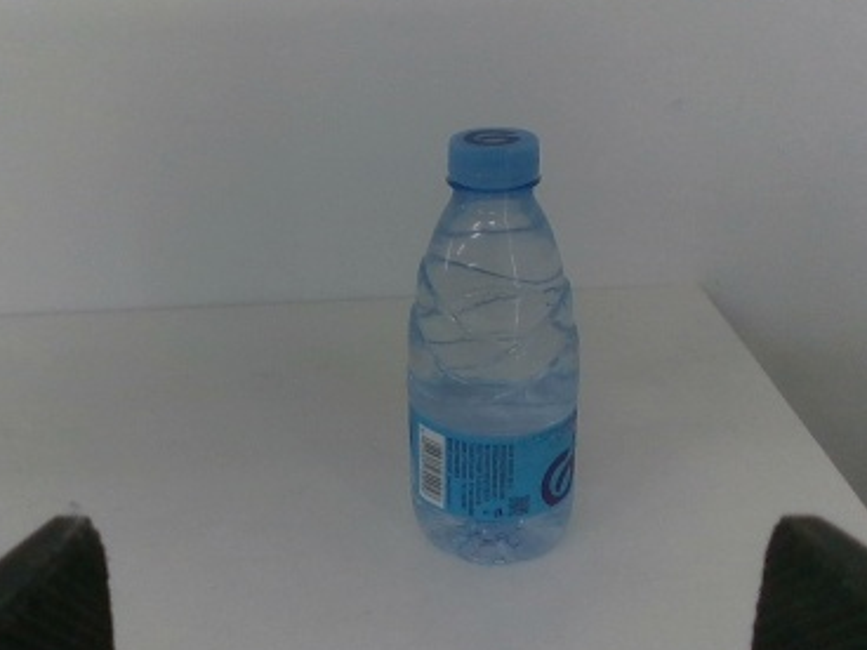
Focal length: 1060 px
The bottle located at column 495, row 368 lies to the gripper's right.
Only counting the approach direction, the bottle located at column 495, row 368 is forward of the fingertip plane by 259mm.
